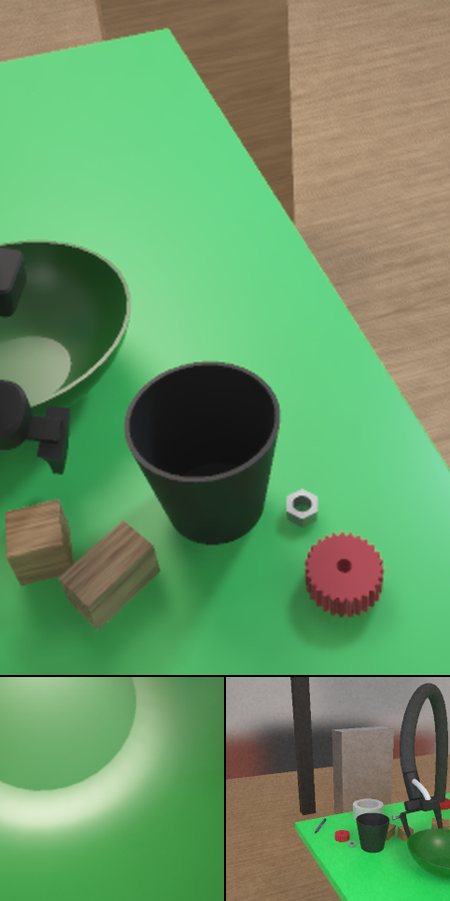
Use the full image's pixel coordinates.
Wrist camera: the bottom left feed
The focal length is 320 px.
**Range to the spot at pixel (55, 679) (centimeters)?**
13.7 centimeters

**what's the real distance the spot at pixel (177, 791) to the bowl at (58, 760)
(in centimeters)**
5.0 centimeters

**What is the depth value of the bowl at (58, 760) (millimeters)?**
131 millimeters

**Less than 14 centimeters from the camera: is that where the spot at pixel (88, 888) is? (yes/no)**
yes

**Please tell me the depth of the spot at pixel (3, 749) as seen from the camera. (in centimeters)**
13.2 centimeters

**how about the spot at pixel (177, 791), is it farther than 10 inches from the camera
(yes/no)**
no

